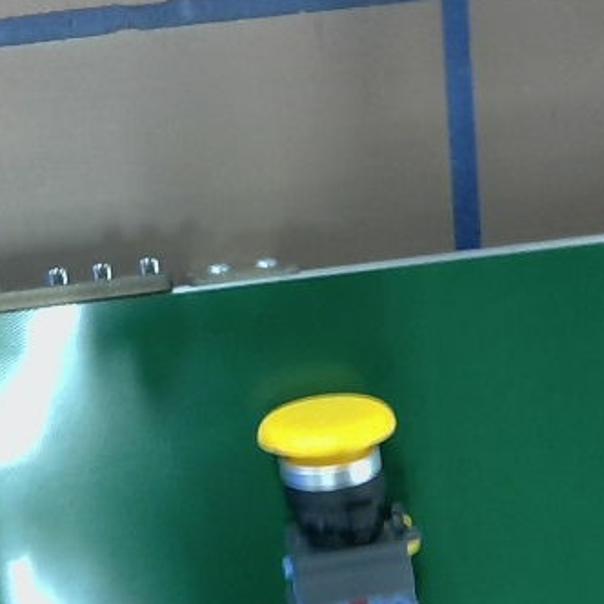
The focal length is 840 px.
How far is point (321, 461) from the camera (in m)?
0.251
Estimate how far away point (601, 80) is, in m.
0.313
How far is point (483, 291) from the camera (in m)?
0.257
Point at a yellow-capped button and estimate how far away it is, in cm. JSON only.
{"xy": [328, 428], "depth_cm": 25.1}
